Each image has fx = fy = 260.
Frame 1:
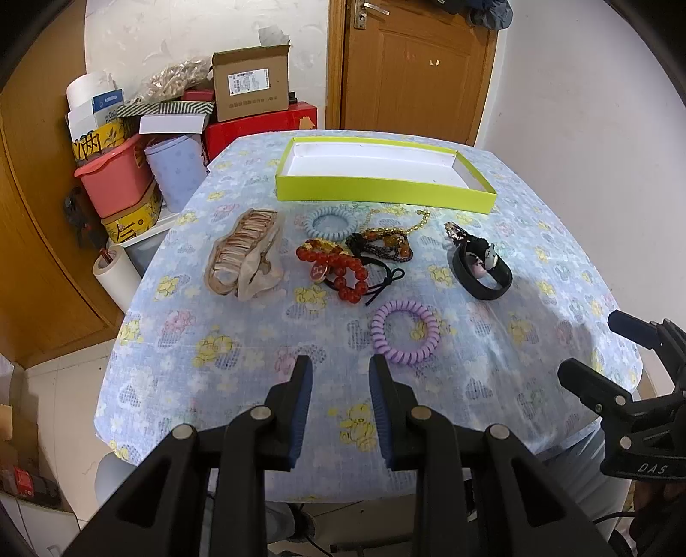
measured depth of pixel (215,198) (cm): 30.2
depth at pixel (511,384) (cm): 16.1
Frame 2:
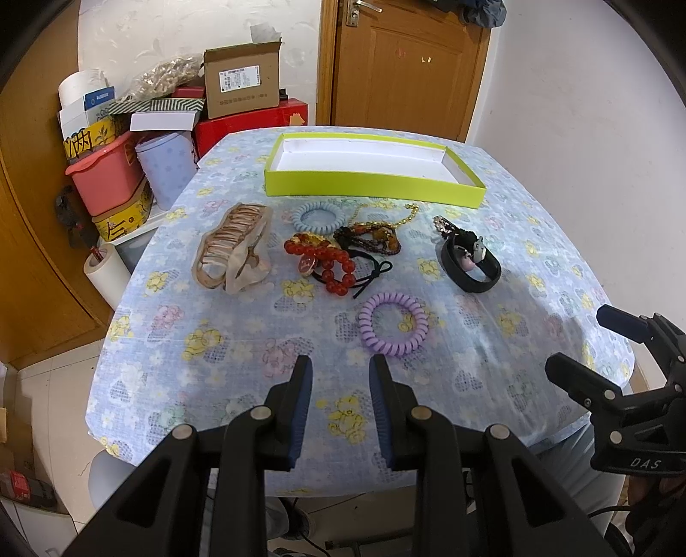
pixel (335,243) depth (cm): 24.3
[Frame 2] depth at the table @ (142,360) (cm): 15.3
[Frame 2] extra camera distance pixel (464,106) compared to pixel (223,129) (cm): 39.0
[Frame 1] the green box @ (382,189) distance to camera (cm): 28.4
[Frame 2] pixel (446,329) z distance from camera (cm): 19.1
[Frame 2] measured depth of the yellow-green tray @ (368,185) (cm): 28.5
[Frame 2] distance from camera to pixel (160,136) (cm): 54.1
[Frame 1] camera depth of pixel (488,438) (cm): 6.1
